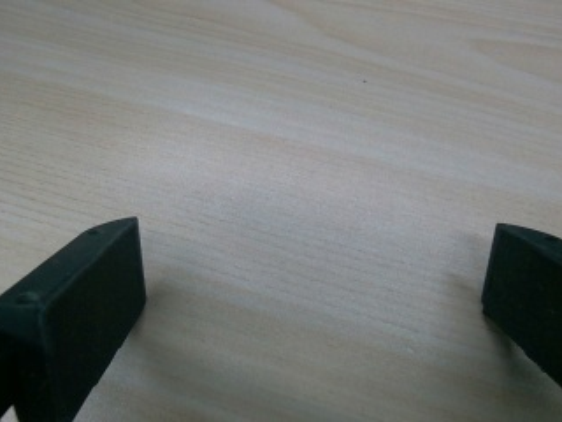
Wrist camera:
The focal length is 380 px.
(1) Who's farther from the camera here, the point at 353,76 or the point at 95,317?
Solution: point at 353,76
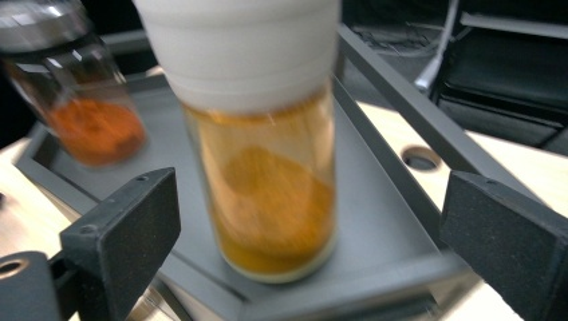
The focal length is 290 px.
(2) Who's farther from the camera here, the point at 115,141 or the point at 429,58?
Solution: point at 429,58
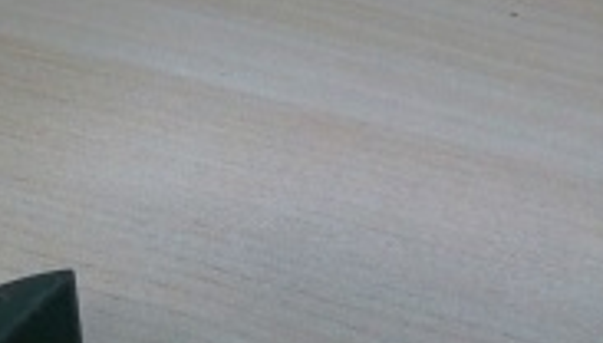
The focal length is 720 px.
(3) Who's farther from the camera here, the point at 67,295 or the point at 238,186?
Solution: point at 238,186
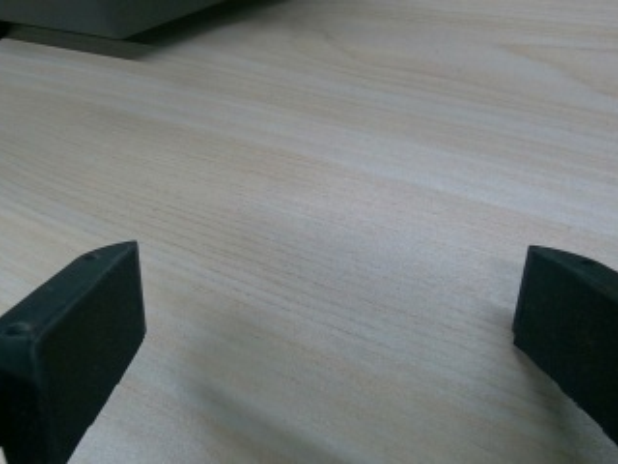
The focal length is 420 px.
(4) Who's farther from the camera here, the point at 153,426 or the point at 402,190?
Solution: point at 402,190
